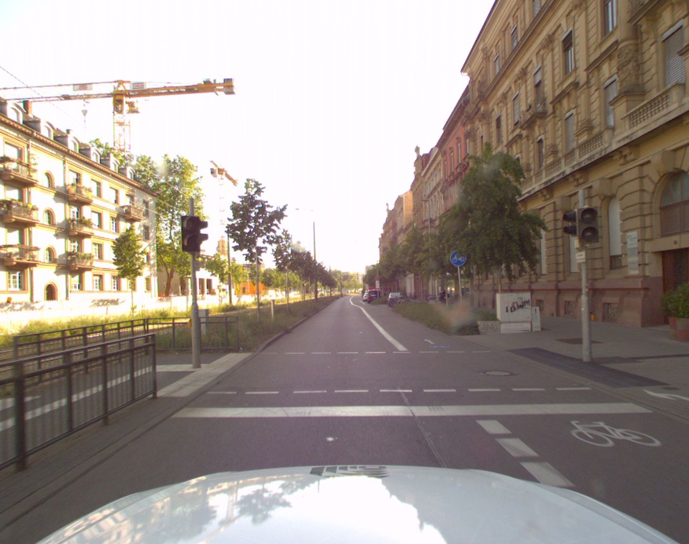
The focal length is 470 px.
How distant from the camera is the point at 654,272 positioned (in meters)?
15.8

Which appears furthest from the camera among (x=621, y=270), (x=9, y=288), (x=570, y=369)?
(x=9, y=288)

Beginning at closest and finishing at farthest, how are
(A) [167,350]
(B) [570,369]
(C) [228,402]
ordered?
(C) [228,402] → (B) [570,369] → (A) [167,350]

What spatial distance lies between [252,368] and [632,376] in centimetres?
710

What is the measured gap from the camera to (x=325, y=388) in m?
7.56

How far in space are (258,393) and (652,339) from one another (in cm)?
1122

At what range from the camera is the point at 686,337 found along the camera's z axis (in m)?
11.7

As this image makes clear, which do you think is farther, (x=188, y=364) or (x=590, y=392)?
(x=188, y=364)

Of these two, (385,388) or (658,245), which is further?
(658,245)

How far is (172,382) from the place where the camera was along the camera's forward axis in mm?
8151

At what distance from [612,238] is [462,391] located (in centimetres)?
1480

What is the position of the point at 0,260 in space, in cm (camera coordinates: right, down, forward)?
(-2516, -77, 3389)

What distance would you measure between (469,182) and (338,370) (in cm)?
1162

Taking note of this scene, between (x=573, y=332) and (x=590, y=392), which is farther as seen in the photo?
(x=573, y=332)

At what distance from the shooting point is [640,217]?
52.5 feet

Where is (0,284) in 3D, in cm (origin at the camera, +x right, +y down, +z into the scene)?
(-2515, 95, 3385)

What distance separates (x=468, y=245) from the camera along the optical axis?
17.9 meters

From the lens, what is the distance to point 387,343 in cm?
1438

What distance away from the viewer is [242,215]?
18.7 metres

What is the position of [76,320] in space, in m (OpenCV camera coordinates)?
(-14.18, 2.53, 24.37)

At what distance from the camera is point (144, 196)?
58499 millimetres

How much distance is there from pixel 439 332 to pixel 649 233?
7.99 m

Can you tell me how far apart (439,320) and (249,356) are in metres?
11.5
